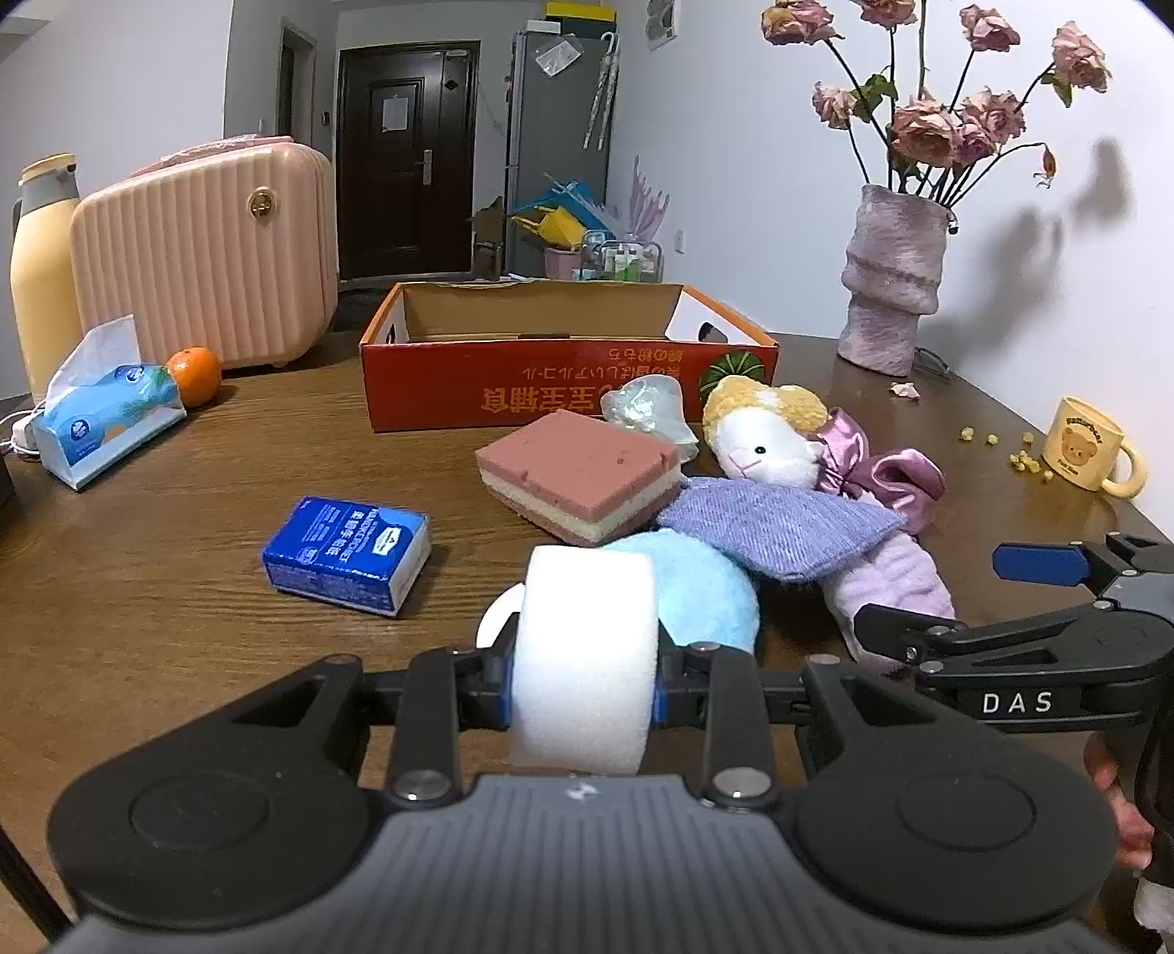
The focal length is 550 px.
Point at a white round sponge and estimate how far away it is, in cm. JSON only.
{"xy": [582, 660], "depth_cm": 10.6}
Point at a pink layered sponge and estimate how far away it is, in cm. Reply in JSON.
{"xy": [579, 478], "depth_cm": 28.6}
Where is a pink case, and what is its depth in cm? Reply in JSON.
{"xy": [205, 257], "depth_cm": 41.0}
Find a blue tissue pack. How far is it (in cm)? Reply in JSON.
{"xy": [344, 553], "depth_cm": 24.2}
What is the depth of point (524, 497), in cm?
30.3
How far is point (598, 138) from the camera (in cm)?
259.1
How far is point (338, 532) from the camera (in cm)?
25.5
